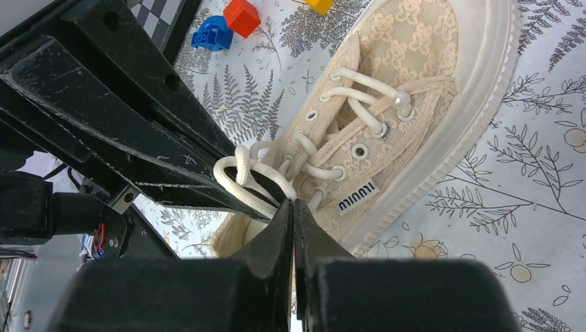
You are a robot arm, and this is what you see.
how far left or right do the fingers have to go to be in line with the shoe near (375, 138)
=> 4.3 cm to the right
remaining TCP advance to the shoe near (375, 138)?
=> About 3.3 cm
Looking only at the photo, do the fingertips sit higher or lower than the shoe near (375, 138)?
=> Lower
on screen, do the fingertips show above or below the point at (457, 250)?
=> Above
